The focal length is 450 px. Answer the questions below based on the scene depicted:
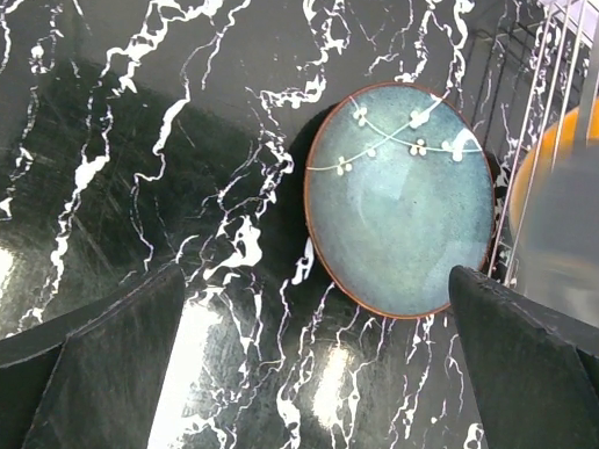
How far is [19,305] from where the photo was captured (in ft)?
0.976

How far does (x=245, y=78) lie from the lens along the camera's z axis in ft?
1.210

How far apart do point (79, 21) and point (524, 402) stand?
351mm

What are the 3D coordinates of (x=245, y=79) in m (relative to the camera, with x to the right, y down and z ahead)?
(-0.044, -0.118, 0.369)

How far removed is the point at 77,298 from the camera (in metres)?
0.312

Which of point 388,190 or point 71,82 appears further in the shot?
point 388,190

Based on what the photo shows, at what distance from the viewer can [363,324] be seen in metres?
0.406

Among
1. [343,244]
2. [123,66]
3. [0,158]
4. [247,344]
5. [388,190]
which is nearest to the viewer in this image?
[0,158]

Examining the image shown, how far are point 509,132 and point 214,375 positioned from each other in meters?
0.403

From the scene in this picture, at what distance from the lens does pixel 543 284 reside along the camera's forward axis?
384mm

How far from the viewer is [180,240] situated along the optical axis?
342mm

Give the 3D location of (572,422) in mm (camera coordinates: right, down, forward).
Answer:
(48, 35, 76)

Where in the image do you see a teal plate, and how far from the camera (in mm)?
(399, 203), 418 mm

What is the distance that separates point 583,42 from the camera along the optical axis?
566mm

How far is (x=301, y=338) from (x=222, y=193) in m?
0.136

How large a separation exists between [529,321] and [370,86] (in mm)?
325

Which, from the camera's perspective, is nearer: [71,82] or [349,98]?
[71,82]

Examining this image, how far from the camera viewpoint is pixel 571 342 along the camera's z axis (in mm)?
81
